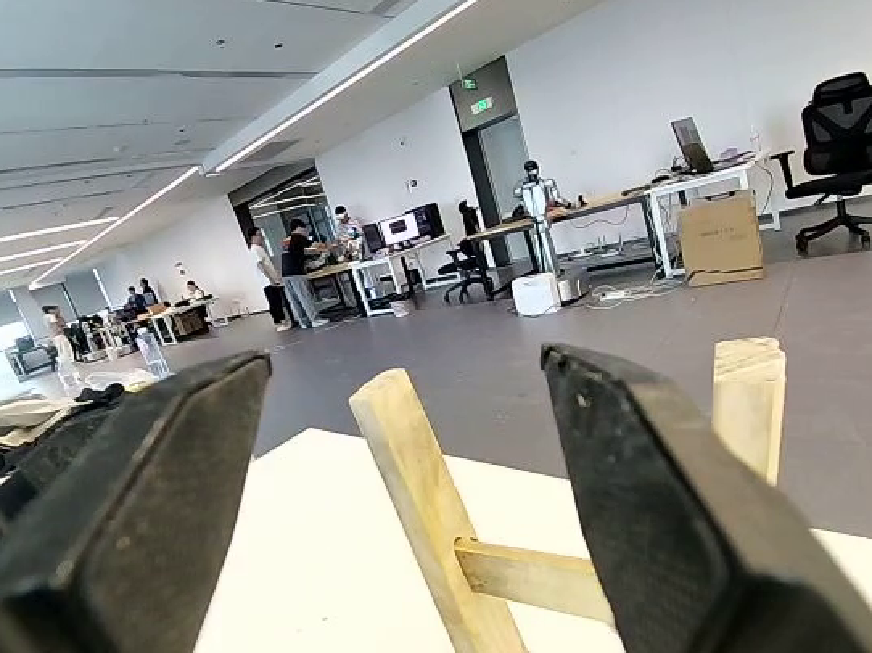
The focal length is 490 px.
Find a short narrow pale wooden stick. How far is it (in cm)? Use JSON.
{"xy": [433, 536], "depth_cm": 18.7}
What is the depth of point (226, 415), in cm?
8.0
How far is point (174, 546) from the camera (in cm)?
6.4
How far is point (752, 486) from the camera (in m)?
0.051
